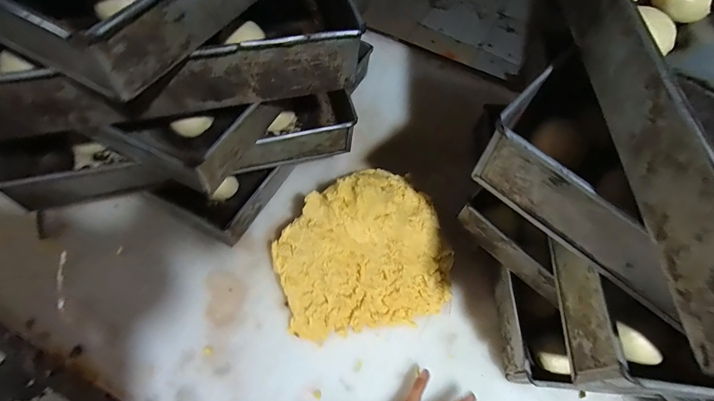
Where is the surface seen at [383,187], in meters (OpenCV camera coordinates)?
(0.032, -0.016, 0.459)

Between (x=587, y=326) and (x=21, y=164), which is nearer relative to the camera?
(x=587, y=326)

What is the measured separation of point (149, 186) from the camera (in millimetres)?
452

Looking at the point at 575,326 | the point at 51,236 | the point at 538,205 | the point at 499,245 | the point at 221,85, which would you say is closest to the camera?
the point at 538,205

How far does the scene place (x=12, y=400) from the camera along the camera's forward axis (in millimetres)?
1116

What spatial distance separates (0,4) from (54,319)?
0.342 m

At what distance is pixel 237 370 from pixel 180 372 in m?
0.062

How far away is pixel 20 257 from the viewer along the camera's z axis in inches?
18.09

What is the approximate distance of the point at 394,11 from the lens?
2319 mm

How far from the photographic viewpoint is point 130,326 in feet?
1.440

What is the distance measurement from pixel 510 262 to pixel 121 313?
461 mm

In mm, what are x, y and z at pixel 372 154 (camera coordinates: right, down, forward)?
(25, -74, 590)

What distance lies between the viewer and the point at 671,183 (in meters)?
0.214

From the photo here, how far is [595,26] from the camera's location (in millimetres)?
294

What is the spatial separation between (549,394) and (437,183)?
0.318 m

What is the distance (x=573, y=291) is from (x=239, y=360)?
358 mm

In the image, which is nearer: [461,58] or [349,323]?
[349,323]

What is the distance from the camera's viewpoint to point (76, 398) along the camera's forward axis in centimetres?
40.9

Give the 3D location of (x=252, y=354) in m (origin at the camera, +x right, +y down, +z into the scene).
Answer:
(-0.121, 0.179, 0.432)

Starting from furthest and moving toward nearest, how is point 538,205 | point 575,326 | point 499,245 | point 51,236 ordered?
1. point 51,236
2. point 499,245
3. point 575,326
4. point 538,205

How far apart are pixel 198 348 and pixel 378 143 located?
0.382 metres

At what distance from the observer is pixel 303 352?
17.09 inches
